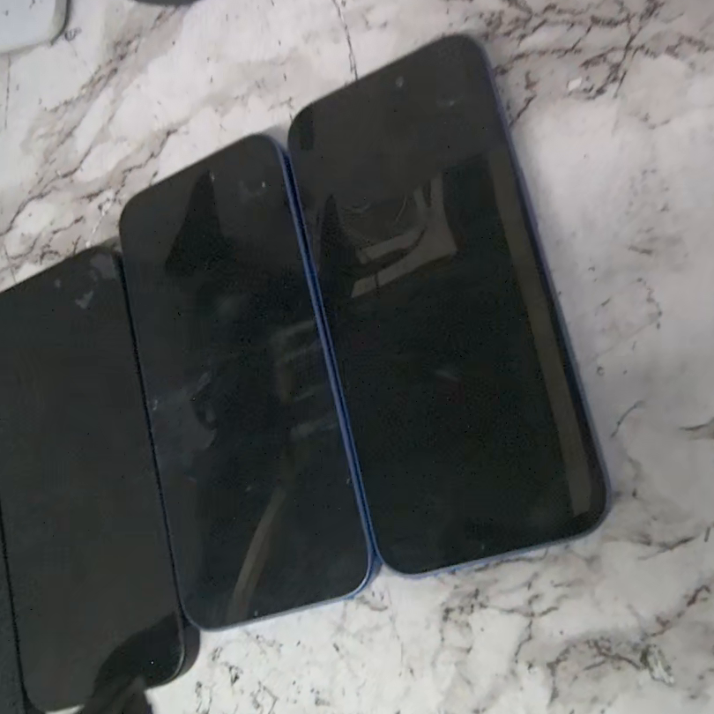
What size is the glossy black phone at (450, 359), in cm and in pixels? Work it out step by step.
Real size ≈ 14.5 cm
Edges: (376, 71), (501, 555)
Size in the image = √((501 − 376)² + (555 − 71)²) = 500 px
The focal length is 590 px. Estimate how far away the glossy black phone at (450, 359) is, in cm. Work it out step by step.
Distance = focal length × real size / size in the image = 590 × 14.5 / 500 = 17.1 cm
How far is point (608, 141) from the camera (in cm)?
17.6
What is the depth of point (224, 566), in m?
0.190
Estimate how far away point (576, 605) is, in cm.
16.4
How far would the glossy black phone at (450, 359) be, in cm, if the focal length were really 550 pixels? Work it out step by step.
Distance = focal length × real size / size in the image = 550 × 14.5 / 500 = 15.9 cm
